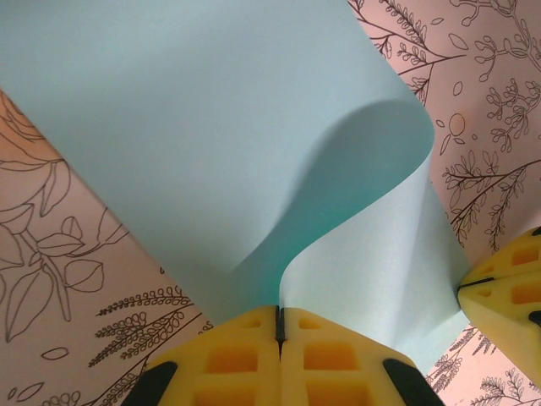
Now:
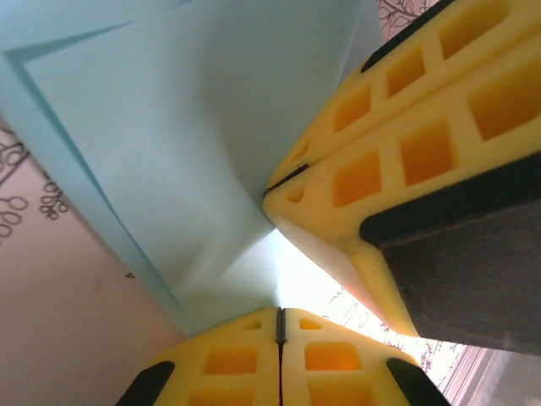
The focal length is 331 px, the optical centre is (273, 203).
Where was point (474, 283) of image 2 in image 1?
out of view
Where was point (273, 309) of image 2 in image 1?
on the gripper
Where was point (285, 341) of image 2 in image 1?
on the gripper
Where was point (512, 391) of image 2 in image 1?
out of view
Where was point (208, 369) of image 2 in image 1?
on the gripper
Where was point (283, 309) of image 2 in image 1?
on the gripper
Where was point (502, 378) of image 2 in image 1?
out of view
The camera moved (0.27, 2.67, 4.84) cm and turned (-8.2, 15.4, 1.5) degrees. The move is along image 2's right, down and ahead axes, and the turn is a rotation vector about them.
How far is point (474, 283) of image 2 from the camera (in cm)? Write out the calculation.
In image 1: out of view, so can't triangulate
Estimated depth ≈ 4.4 cm
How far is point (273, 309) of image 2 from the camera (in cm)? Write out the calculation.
In image 1: it moves with the camera, so can't triangulate
Estimated depth ≈ 8.8 cm
